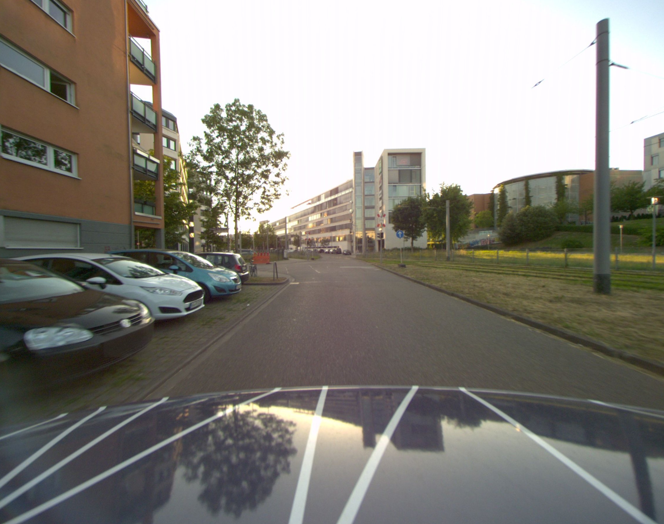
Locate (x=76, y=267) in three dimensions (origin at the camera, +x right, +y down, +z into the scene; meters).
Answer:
(-4.88, 0.11, 4.99)

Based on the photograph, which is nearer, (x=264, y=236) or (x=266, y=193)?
(x=266, y=193)

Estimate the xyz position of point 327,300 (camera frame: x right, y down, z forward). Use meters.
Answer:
(-0.16, 1.26, 8.87)

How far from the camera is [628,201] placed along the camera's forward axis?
199ft

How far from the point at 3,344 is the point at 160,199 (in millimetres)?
15459

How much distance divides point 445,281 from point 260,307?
338 inches

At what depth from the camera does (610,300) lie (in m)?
7.36

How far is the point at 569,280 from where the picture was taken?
36.9 ft

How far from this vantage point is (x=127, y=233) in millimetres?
12882

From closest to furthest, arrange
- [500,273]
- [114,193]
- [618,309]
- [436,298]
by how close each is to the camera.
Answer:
[618,309] → [436,298] → [114,193] → [500,273]

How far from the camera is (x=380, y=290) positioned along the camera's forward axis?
1064 cm

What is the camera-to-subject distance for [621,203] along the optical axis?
58465 mm

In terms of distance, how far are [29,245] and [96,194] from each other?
333 centimetres

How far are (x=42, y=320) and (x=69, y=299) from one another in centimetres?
102

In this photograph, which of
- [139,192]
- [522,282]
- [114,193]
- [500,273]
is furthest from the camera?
[139,192]

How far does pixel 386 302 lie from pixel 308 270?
1383 centimetres

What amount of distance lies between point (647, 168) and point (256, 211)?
98437 mm

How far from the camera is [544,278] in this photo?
12.0 metres

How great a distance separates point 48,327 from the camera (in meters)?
2.82

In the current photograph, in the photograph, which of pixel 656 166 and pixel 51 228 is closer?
pixel 51 228

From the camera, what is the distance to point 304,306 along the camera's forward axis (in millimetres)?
8007

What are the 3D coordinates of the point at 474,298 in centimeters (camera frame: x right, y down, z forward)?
(442, 111, 844)

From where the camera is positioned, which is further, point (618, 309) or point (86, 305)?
point (618, 309)
